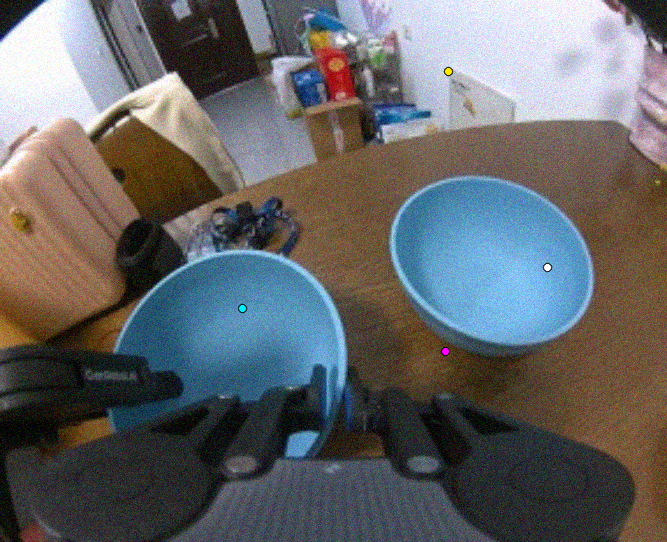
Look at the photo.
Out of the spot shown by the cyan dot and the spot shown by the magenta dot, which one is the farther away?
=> the spot shown by the magenta dot
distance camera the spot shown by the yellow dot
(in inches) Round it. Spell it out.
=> forty inches
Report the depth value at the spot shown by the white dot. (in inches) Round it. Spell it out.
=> eight inches
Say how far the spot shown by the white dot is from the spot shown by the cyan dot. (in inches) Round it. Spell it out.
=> nine inches
